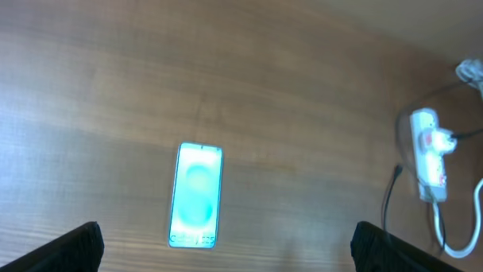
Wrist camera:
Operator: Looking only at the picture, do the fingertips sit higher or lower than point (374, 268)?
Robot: higher
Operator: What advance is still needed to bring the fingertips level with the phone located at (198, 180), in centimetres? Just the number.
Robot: 25.8
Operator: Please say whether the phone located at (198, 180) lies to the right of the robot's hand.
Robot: no
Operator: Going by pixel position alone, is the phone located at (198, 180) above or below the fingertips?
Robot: above
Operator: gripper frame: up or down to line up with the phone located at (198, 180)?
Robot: down
